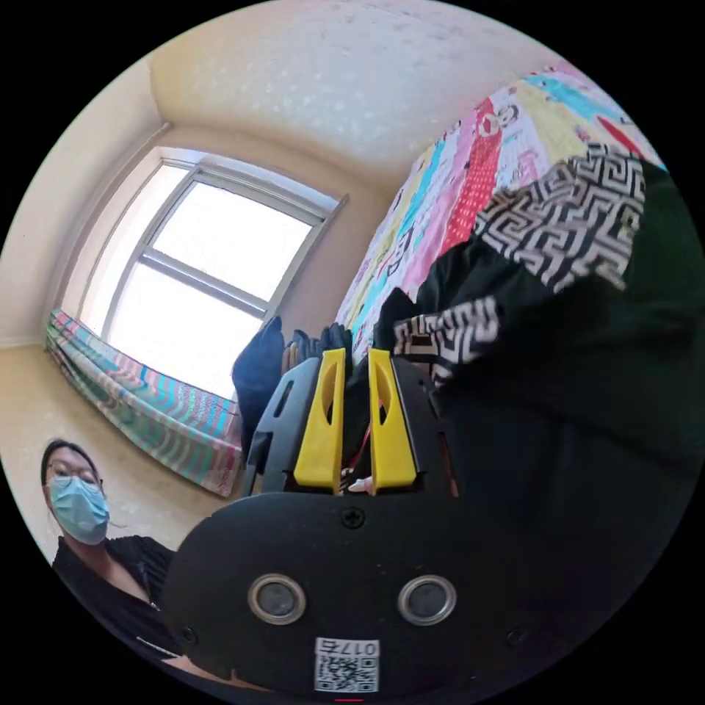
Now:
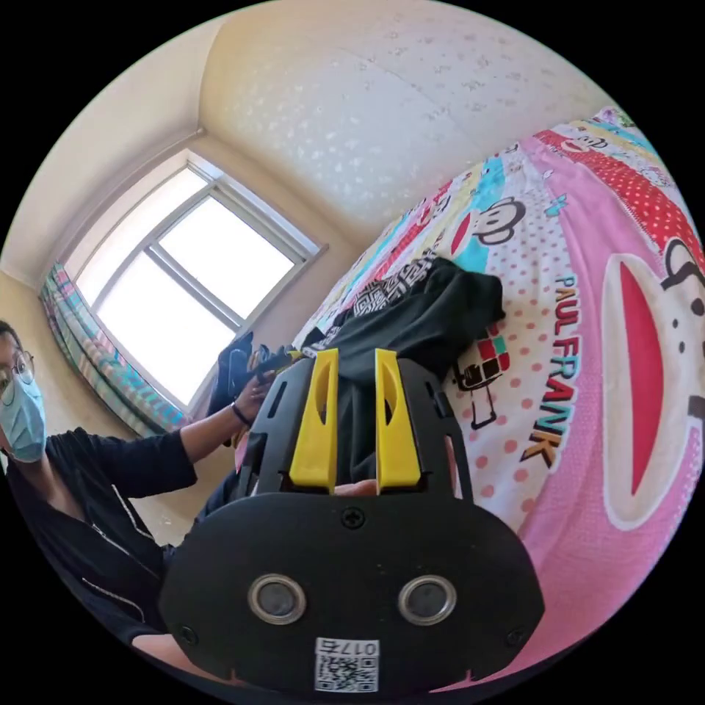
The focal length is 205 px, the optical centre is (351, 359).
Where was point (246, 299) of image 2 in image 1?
[267, 279]
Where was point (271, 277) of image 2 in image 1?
[288, 248]
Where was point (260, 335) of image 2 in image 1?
[289, 318]
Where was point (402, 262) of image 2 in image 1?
[528, 166]
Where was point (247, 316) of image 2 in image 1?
[271, 297]
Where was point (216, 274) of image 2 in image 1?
[223, 260]
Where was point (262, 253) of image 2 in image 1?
[271, 224]
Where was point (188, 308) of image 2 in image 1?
[201, 306]
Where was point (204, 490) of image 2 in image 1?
hidden
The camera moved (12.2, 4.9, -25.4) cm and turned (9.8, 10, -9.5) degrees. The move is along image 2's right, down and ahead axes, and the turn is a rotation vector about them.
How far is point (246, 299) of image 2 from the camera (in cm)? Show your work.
Match in image 1: (267, 279)
Lens distortion: too large to triangulate
Depth: about 149.4 cm
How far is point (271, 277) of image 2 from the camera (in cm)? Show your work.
Match in image 1: (288, 248)
Lens distortion: too large to triangulate
Depth: about 158.9 cm
